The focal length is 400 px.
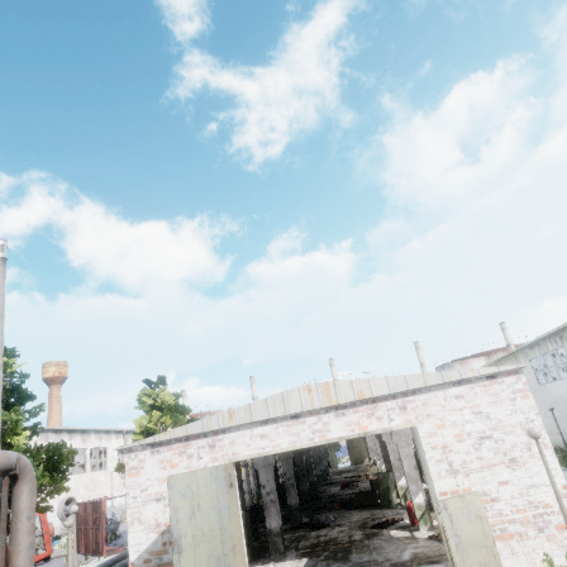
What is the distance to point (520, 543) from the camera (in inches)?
412

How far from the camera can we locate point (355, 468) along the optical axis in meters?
49.2

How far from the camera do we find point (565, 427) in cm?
2886

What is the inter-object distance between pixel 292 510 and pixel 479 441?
548 inches

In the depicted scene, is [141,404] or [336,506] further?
[141,404]

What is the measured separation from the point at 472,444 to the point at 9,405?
14672mm

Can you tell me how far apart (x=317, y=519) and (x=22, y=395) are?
50.6ft

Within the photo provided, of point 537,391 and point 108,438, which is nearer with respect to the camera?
point 537,391

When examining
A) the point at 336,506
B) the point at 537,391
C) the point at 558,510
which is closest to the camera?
the point at 558,510

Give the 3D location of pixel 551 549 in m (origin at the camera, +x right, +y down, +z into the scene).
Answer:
(6.96, 6.97, 10.31)

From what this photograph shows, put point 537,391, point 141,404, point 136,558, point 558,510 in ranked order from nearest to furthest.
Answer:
point 558,510, point 136,558, point 141,404, point 537,391

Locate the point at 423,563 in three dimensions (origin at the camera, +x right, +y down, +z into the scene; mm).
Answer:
(4223, 8503, 11937)

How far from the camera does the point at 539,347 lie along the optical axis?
30010mm

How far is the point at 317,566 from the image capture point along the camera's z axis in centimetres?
1369

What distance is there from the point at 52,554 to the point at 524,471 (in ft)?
99.5

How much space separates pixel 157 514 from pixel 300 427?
5086 mm

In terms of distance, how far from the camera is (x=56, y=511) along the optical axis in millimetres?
37230

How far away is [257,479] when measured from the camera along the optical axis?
27.5 m

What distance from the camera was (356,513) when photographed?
21596mm

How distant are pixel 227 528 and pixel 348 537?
323 inches

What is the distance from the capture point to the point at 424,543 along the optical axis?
547 inches

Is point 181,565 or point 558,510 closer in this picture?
point 181,565

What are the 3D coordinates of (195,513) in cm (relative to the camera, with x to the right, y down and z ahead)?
(-227, 598, 1026)
